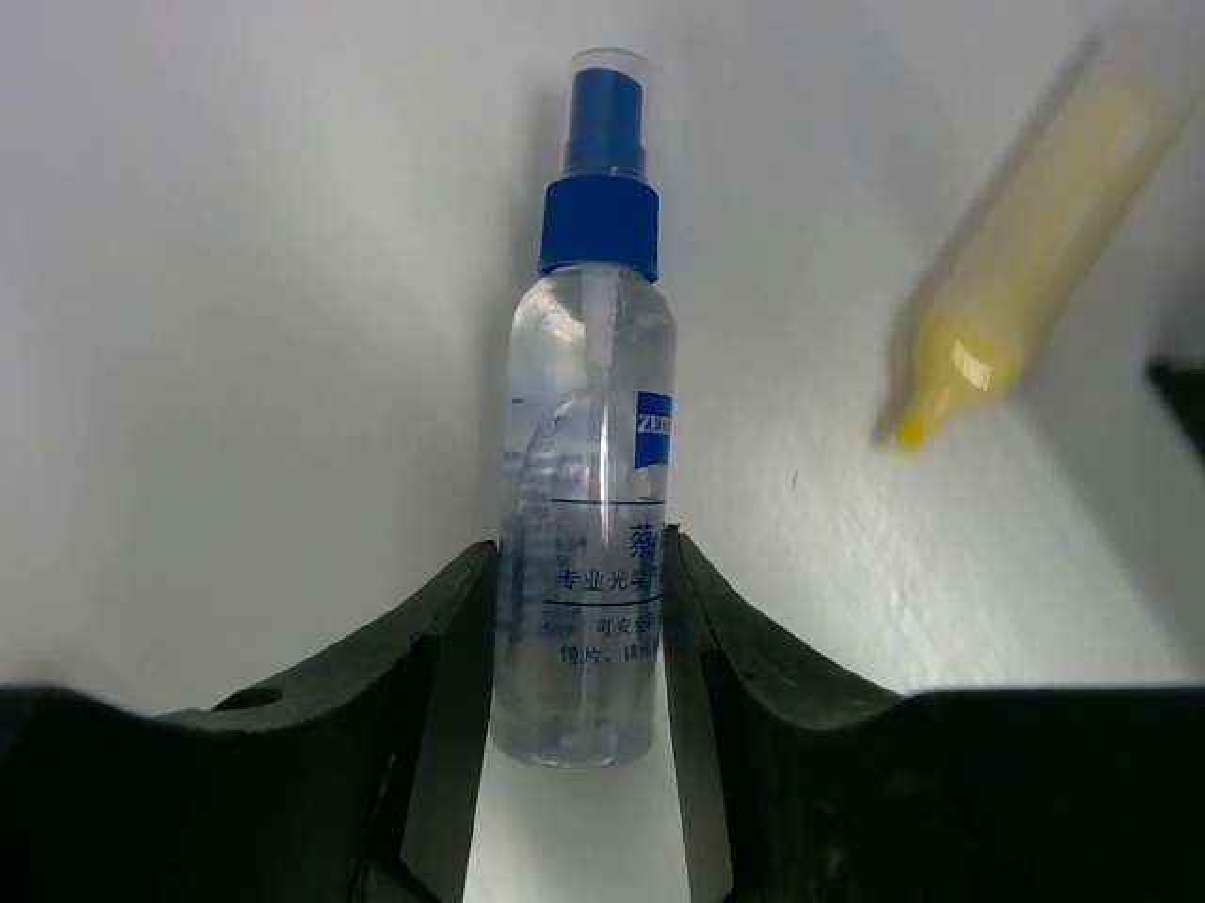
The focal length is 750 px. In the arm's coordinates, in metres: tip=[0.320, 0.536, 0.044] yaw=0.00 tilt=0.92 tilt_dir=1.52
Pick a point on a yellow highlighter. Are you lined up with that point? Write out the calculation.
Yellow highlighter: at (993, 309)
Where the gripper would land if it went straight down: (580, 552)
Offset right in the image ≈ 0.084 m
Offset up in the image ≈ 0.048 m
Image right, in the arm's axes = (cos(yaw), sin(yaw)) = (cos(0.00), sin(0.00)) = (1.000, 0.000)
Image up, in the arm's axes = (-sin(yaw), cos(yaw)) = (0.000, 1.000)
Move = offset right · image right + offset up · image up = 0.084 · (1.000, 0.000) + 0.048 · (0.000, 1.000) = (0.084, 0.048) m
Target = tip + move = (0.320, 0.536) + (0.084, 0.048) = (0.404, 0.584) m
Length of the move = √(0.084² + 0.048²) = 0.097 m
Lined up (within 0.02 m)? 0.097 ≥ 0.02, so no
